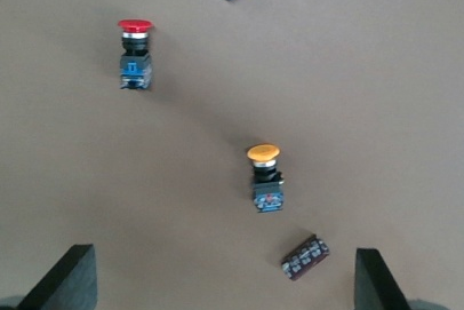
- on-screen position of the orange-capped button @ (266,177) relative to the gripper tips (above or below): above
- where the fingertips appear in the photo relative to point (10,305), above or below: above
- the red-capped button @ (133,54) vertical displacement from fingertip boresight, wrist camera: 7 centimeters up
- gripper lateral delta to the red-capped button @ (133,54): 13 centimeters left
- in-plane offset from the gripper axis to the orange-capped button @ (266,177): 2 centimeters right, 8 centimeters down
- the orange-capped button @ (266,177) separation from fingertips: 39 centimeters
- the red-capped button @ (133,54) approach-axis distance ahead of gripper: 36 centimeters
